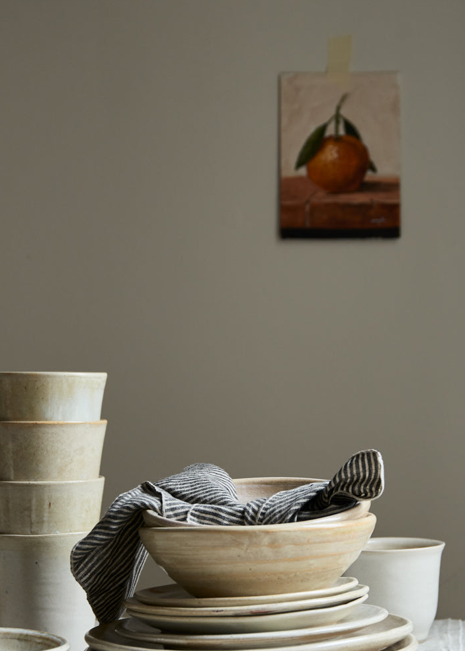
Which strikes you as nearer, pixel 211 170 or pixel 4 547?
pixel 4 547

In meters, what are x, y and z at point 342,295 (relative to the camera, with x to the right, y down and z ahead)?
(0.24, -0.07, 1.94)

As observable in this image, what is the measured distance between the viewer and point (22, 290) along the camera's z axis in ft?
6.59

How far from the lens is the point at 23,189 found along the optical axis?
2013 mm

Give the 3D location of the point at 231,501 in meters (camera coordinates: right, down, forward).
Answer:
(0.00, 0.15, 0.75)

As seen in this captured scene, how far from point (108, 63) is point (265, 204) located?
48 cm

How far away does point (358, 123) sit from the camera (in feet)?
6.36

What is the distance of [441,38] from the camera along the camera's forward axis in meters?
1.95

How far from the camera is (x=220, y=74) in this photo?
1976 mm

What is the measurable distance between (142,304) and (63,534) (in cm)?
109

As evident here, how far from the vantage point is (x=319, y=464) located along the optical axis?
193cm

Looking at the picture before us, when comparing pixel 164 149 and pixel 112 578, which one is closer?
pixel 112 578

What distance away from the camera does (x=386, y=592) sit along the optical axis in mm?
884

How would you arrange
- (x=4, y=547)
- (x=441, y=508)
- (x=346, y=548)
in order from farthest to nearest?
(x=441, y=508), (x=4, y=547), (x=346, y=548)

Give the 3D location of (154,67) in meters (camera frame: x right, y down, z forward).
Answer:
(-0.17, -0.57, 1.99)

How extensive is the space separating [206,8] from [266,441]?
0.97 meters

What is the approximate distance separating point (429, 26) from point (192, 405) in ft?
3.20

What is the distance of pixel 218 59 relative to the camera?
198cm

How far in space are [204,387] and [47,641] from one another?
1.26 m

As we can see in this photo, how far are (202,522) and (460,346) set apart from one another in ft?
4.29

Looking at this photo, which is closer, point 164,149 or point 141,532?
point 141,532

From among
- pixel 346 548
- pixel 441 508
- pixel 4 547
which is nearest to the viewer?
pixel 346 548

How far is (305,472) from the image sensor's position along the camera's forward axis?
1919 millimetres
